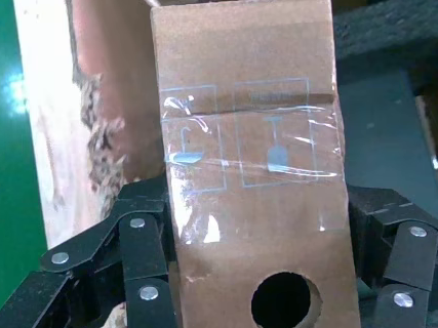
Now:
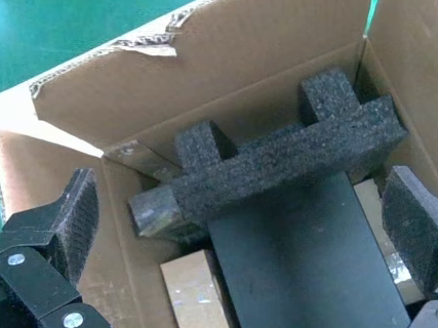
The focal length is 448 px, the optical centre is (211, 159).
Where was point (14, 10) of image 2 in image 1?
out of view
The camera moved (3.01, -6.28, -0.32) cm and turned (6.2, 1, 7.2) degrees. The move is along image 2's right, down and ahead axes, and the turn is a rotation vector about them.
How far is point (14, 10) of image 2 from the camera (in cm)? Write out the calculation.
Same point in image 1: out of view, so can't triangulate
Depth ≈ 53.4 cm
